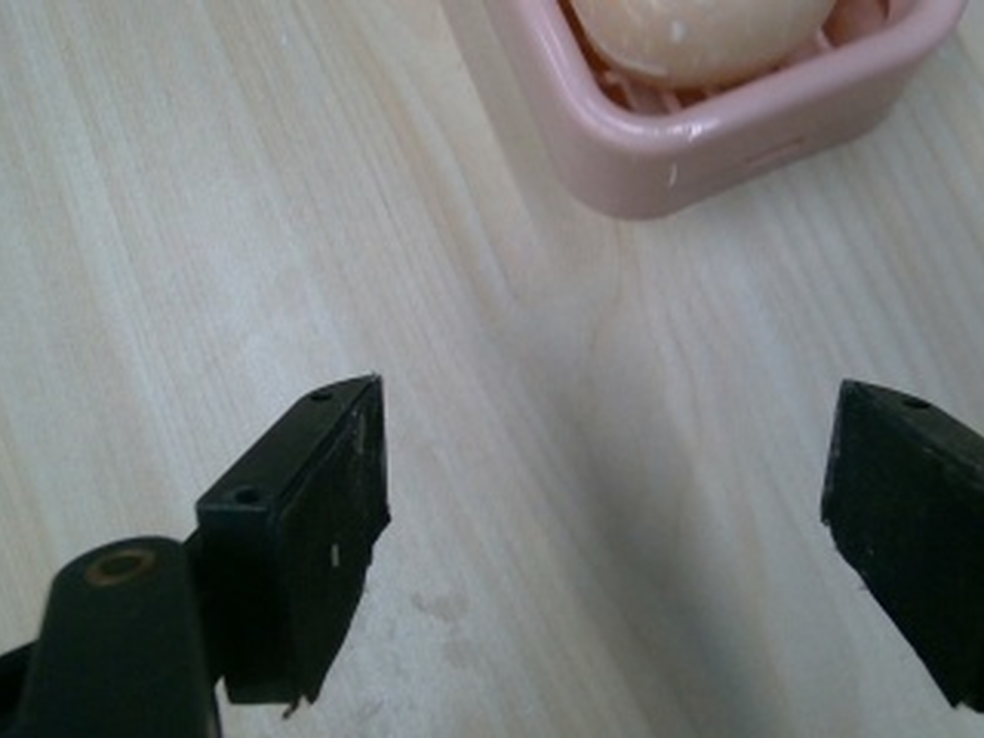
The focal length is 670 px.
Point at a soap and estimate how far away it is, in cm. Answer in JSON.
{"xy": [696, 35], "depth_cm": 12.0}
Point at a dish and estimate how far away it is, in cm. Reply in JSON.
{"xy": [690, 146], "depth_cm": 12.3}
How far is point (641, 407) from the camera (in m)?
0.152
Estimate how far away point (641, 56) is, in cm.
12.4
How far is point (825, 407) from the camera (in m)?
0.150
